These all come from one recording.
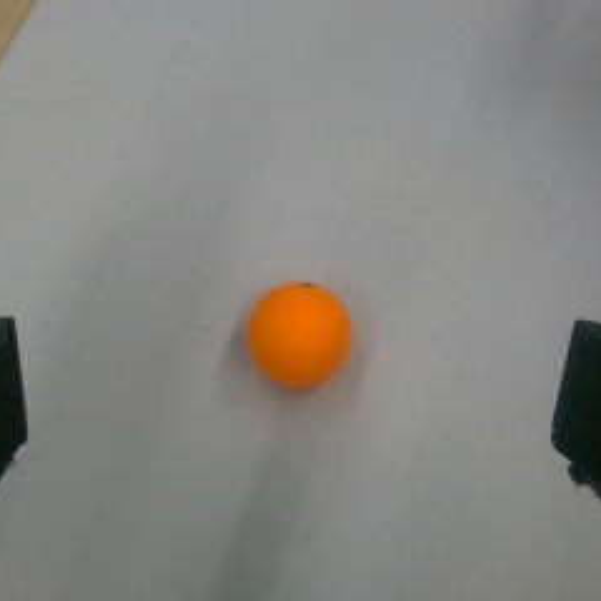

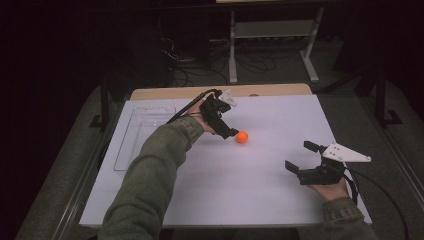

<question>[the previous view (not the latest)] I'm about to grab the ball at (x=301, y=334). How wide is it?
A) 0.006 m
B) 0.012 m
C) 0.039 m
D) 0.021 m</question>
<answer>C) 0.039 m</answer>
